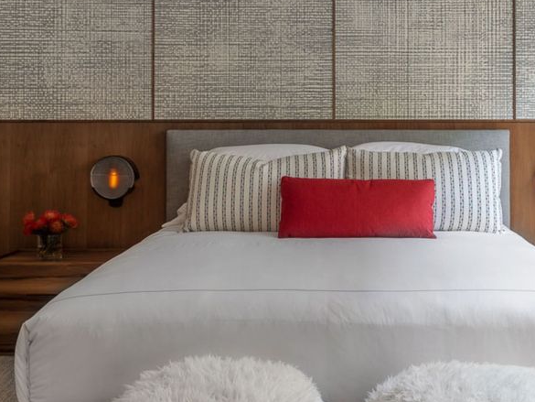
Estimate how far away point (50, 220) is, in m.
3.266
